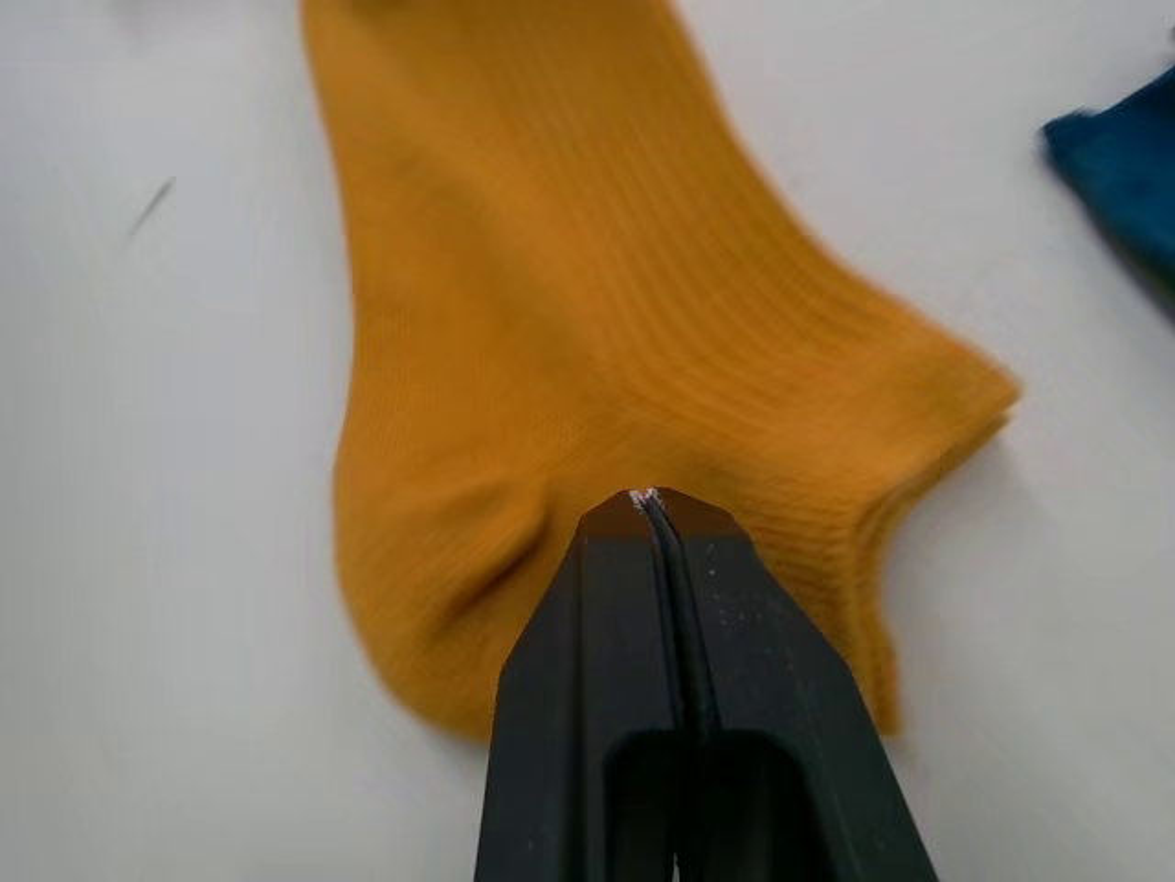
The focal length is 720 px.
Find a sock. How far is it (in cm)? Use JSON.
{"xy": [597, 313], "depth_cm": 12.1}
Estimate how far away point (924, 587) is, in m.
0.097
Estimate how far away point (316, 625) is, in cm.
10.0
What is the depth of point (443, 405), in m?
0.116
